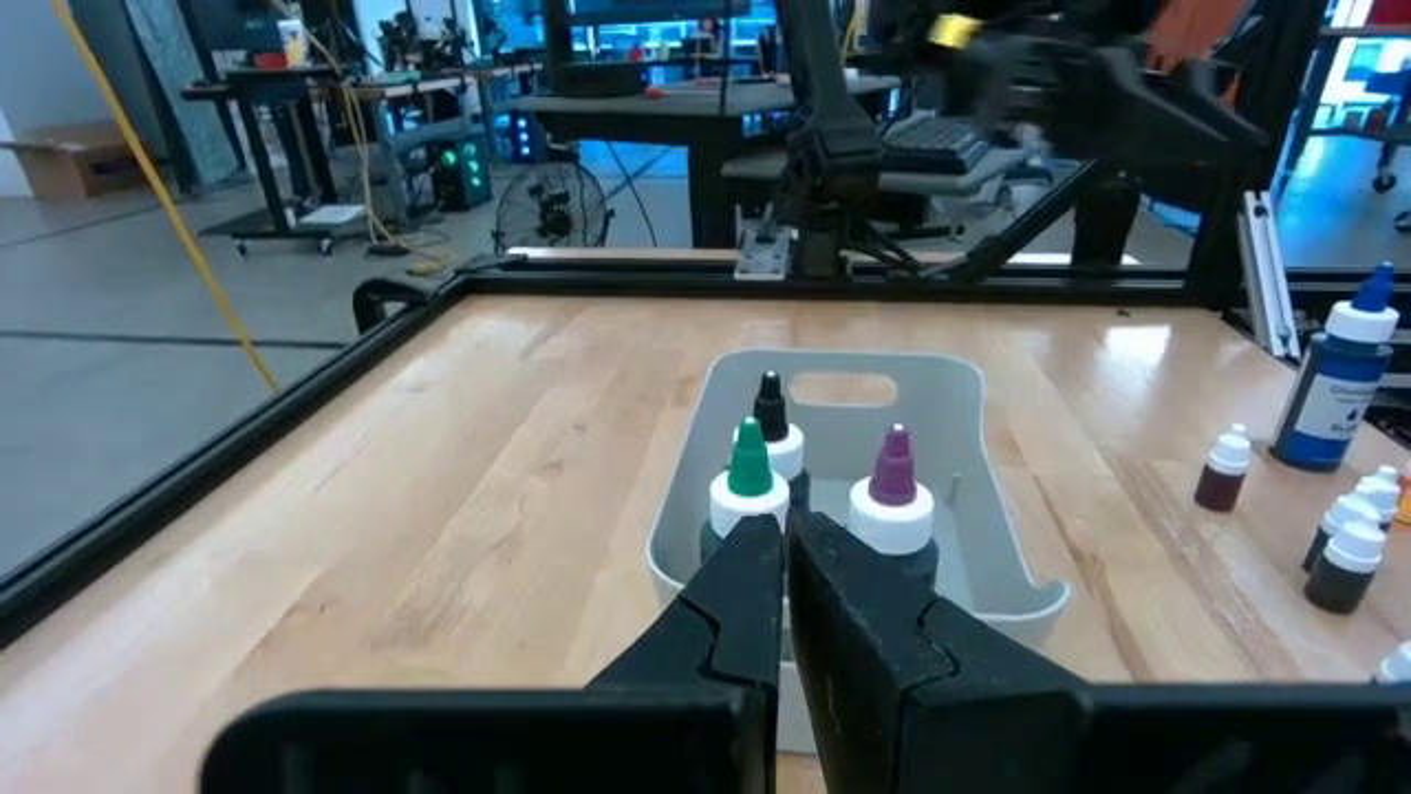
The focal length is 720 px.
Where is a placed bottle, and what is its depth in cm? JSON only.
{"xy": [889, 499], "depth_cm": 23.8}
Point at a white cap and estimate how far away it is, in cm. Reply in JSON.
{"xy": [1226, 459], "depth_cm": 38.2}
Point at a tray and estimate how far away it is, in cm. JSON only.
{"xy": [938, 382], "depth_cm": 37.5}
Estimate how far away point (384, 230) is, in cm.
370.6
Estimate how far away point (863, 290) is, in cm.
70.1
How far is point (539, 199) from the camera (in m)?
3.226
